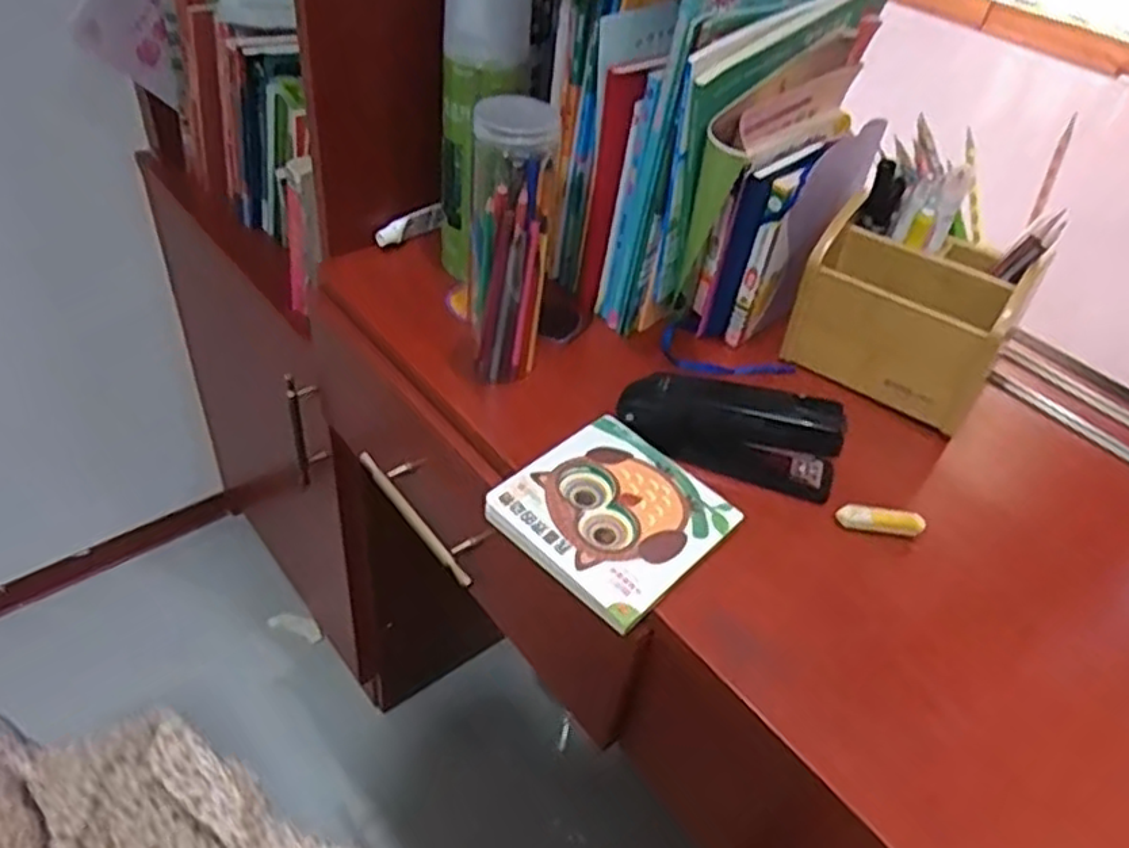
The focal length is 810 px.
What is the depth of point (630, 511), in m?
0.521
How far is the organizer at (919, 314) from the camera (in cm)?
64.0
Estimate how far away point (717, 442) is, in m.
0.547
